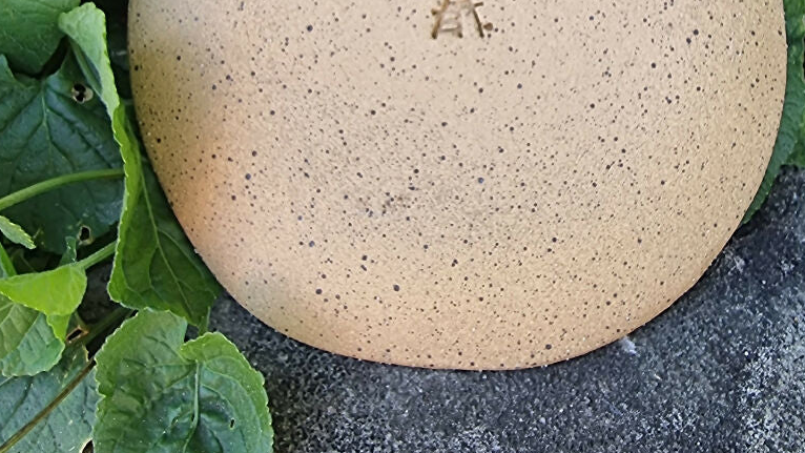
Prompt: distance camera the maker's mark stamp at (457, 9)
Response: 34.1 cm

Prompt: Let me know the depth of the green leaf at (145, 205).
Response: 36.9 cm

Prompt: Range to the point at (493, 98)?
Response: 34.2 cm

Prompt: Check whether the distance from the camera to the point at (195, 218) is below 30 cm.
Response: no

Prompt: Give the depth of the point at (301, 372) relative to the camera.
Response: 38.6 cm

Prompt: please estimate depth for the point at (322, 295)
Response: 35.9 cm

